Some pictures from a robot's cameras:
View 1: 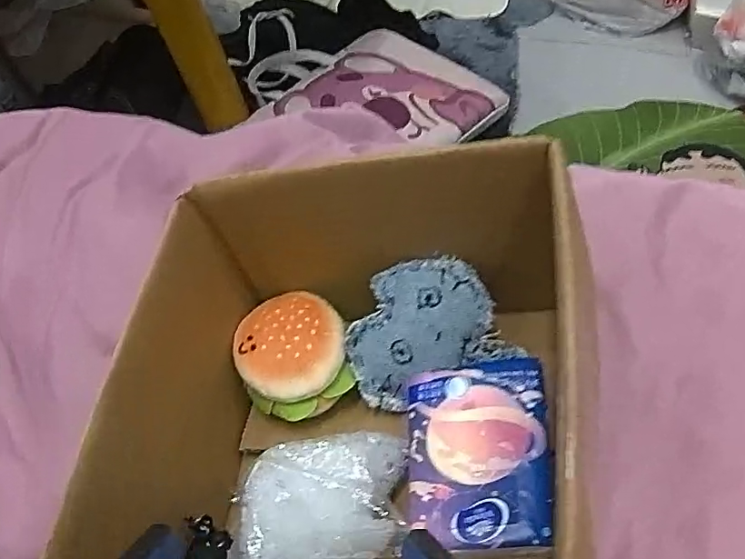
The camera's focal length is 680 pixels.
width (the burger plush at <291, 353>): 47mm.
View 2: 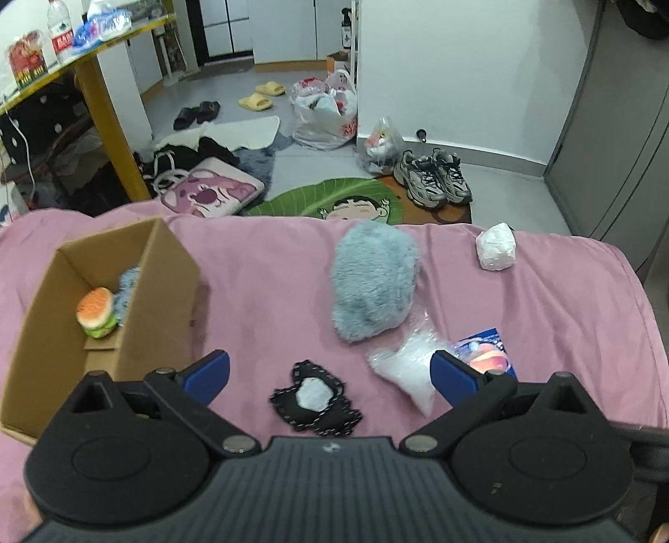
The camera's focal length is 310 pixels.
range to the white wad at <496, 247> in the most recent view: 290mm.
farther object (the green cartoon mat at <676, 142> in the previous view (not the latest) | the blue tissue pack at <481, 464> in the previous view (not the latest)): The green cartoon mat.
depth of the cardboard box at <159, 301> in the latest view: 212mm.
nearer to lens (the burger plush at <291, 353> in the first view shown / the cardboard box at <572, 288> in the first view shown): The cardboard box.
